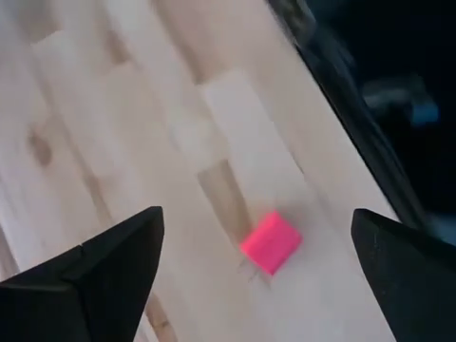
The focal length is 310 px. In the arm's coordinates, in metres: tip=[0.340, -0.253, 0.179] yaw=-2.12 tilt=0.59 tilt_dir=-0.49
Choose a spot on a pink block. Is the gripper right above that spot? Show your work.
Pink block: pixel (271, 241)
Where the gripper would land: (251, 240)
Offset right in the image ≈ 0.016 m
Offset up in the image ≈ -0.001 m
Image right, in the arm's axes = (cos(yaw), sin(yaw)) = (cos(-2.12), sin(-2.12)) = (-0.522, -0.853)
Image up, in the arm's axes = (-sin(yaw), cos(yaw)) = (0.853, -0.522)
Move = offset right × image right + offset up × image up = 0.016 × (-0.522, -0.853) + (-0.001) × (0.853, -0.522) = (-0.009, -0.013) m
New position = tip + move = (0.340, -0.253) + (-0.009, -0.013) = (0.331, -0.266) m
Distance to move = √((-0.009)² + (-0.013)²) = 0.016 m
Lined up (within 0.02 m)? 0.016 < 0.02, so yes
